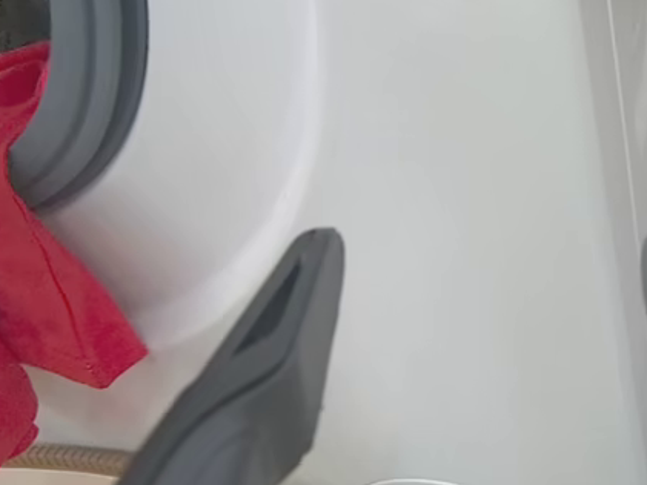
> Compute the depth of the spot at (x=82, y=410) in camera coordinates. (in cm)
Its depth is about 42.4 centimeters.
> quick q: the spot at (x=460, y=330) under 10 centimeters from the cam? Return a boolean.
false
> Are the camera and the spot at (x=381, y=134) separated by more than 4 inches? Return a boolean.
true
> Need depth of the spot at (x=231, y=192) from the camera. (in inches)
About 11.3 inches.
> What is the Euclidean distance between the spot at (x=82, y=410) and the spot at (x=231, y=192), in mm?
Roughly 191 millimeters in a straight line.
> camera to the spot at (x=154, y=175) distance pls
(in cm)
That's 30.1 centimeters.
